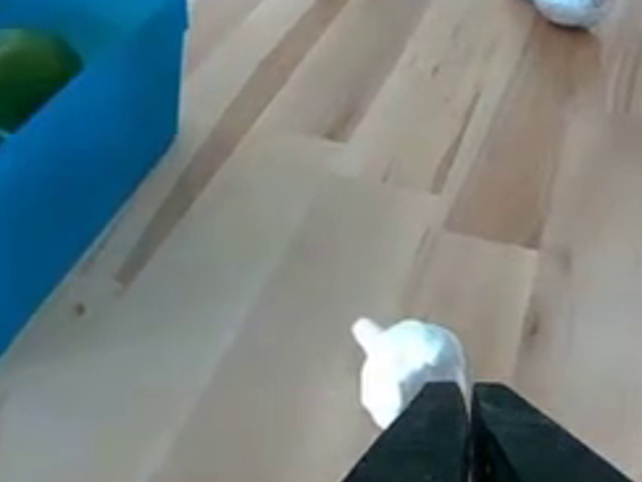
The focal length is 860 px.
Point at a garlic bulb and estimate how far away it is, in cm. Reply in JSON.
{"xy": [411, 356], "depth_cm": 23.6}
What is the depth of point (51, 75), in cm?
34.0
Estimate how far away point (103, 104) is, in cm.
28.7
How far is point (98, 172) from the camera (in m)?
0.30
